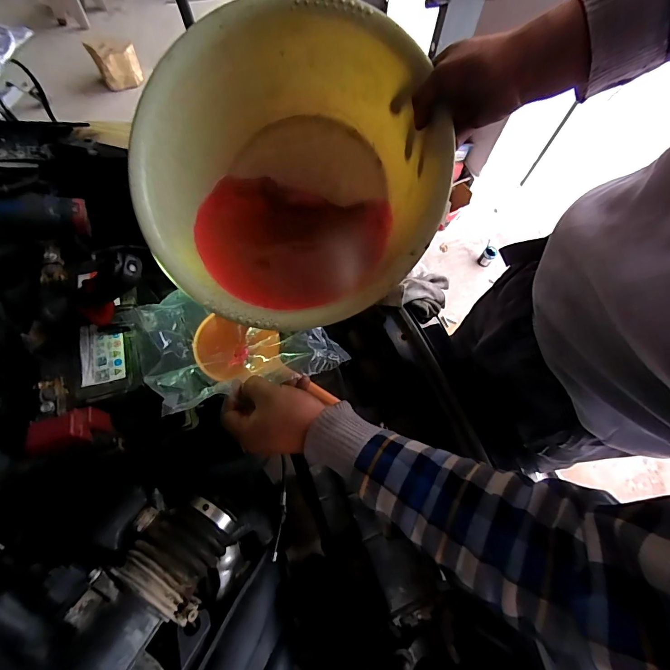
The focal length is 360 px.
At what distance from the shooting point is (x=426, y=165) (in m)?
0.42

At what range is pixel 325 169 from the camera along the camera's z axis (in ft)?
1.75

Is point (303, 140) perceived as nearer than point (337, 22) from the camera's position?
No

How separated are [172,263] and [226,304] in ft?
0.27

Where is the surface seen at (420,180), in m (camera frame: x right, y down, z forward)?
(0.106, -0.192, 0.443)

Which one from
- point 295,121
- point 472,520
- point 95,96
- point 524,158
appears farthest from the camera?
point 95,96

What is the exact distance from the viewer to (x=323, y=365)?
1.439 feet

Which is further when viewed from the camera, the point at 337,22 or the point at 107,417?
the point at 107,417

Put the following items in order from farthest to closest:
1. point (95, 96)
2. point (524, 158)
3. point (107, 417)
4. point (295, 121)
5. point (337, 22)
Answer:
1. point (95, 96)
2. point (524, 158)
3. point (295, 121)
4. point (107, 417)
5. point (337, 22)

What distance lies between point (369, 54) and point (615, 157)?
173.7 centimetres

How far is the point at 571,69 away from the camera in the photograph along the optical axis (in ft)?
1.04

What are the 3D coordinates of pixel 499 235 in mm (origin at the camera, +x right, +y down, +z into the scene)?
(764, -462, 1660)

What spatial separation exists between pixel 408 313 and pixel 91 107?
2231 millimetres

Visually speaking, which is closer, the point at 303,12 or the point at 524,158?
the point at 303,12

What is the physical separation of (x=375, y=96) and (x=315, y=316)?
0.29 meters

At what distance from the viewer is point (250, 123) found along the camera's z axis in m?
0.51

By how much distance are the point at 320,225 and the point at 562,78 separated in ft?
1.04

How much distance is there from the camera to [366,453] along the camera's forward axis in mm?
323

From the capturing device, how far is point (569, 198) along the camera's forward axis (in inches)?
64.83

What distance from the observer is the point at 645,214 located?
28.7cm

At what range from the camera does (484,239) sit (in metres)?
1.66

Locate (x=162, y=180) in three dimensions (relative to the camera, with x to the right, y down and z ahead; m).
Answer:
(-0.209, -0.187, 0.432)

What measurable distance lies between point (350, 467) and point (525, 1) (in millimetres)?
1403
